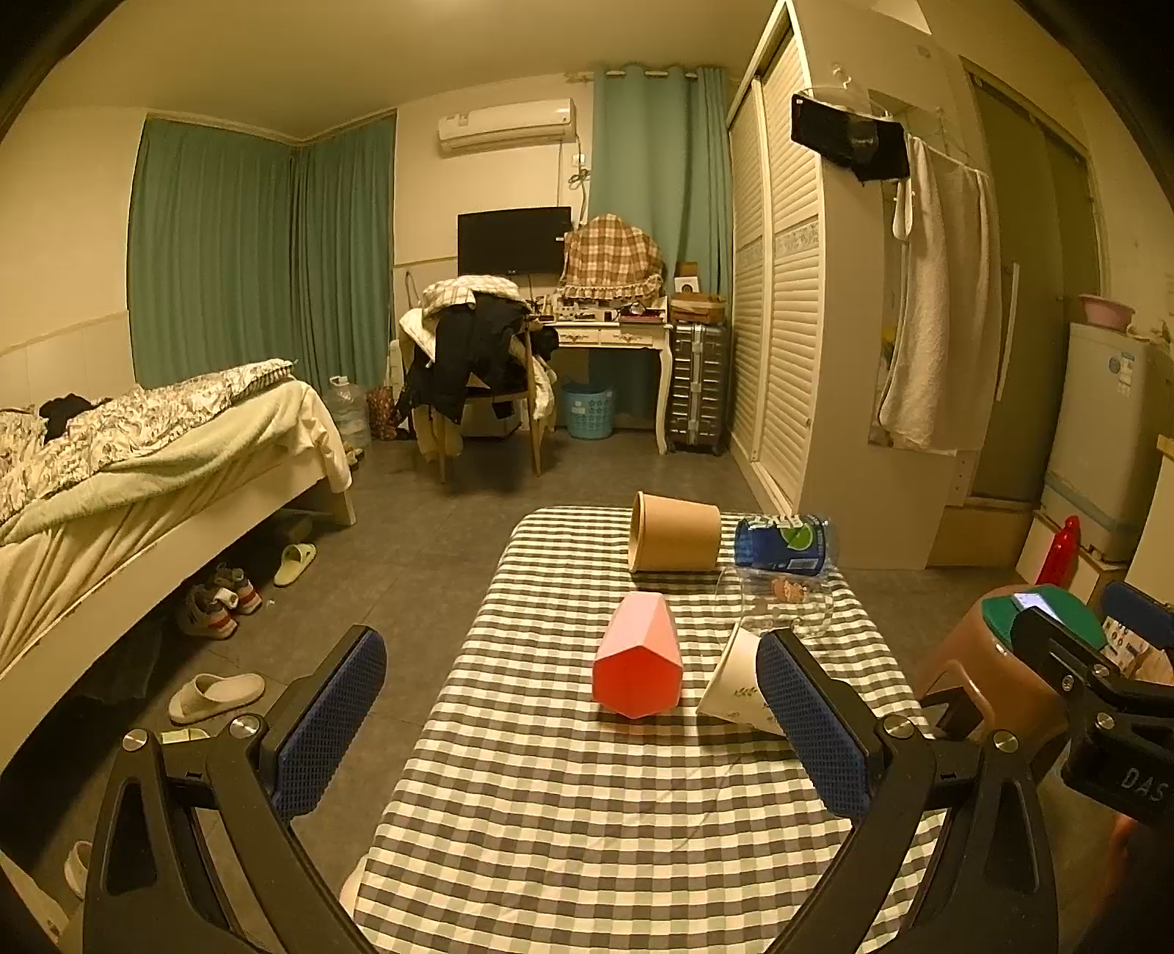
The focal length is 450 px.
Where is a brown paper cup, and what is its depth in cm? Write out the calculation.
Position in the image: (674, 534)
Opposite edges: (672, 571), (678, 499)
Span in the image = √((678 − 672)² + (571 − 499)²) = 72 px
Real span ≈ 7.5 cm
Depth = focal length × real span / span in the image = 450 × 7.5 / 72 = 46.9 cm
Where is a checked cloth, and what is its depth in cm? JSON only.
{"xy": [544, 820], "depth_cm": 22.6}
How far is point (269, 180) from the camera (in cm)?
217.3
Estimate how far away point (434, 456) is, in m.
2.149
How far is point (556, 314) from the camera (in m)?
2.413
